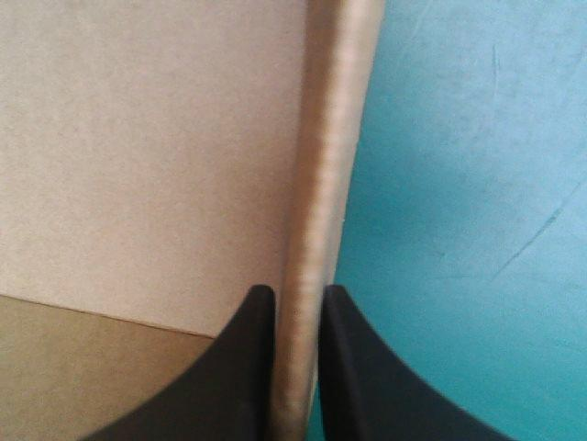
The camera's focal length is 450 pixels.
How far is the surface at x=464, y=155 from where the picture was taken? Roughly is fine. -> 148 millimetres
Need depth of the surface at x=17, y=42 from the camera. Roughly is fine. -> 163 millimetres
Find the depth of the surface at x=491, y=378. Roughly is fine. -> 168 millimetres
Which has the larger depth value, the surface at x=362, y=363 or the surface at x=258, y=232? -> the surface at x=258, y=232
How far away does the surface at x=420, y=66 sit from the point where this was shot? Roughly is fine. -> 143 millimetres
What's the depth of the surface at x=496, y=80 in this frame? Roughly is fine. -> 140 millimetres
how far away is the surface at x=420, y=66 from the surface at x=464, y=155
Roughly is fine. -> 32 millimetres
